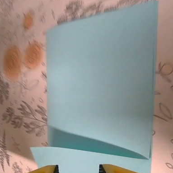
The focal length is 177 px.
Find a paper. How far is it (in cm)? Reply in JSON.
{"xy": [103, 87], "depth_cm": 13.6}
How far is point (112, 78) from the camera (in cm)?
13.0
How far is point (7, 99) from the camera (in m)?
0.226
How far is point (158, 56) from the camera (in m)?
0.109
